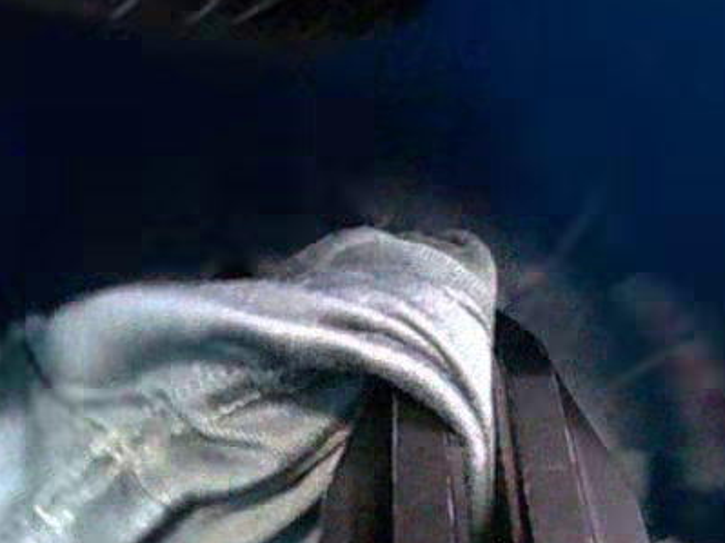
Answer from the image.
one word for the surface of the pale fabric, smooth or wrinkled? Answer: wrinkled
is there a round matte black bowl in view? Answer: No, there's no bowl in view.
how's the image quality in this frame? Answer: dark, grainy and blurry
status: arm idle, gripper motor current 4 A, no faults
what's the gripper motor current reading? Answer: The gripper motor current is 4 A.
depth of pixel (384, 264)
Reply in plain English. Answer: Looking through the camera, pixel (384, 264) is about 10.2 cm away.
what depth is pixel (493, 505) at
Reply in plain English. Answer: The range from the camera to pixel (493, 505) is 7.5 cm.
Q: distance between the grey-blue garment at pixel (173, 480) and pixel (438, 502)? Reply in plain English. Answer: The vector from the grey-blue garment at pixel (173, 480) to pixel (438, 502) has a length of 4.9 cm.
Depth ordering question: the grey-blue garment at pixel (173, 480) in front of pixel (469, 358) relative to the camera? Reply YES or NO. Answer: NO
